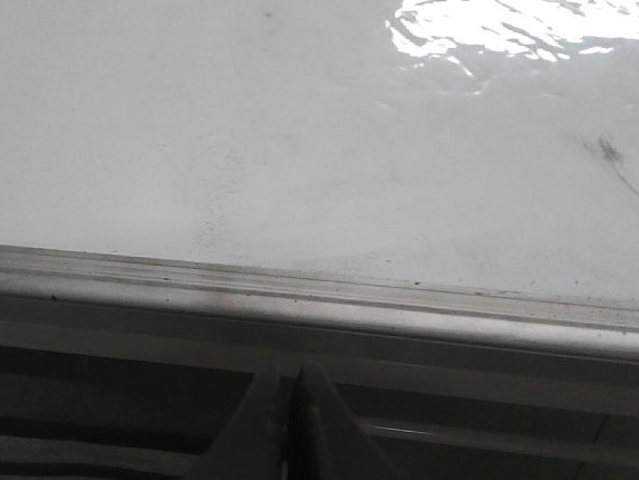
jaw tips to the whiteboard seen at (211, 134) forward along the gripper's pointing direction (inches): 4.8
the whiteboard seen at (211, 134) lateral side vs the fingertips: left
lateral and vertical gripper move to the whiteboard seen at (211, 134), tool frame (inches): left 1.1, then up 1.4
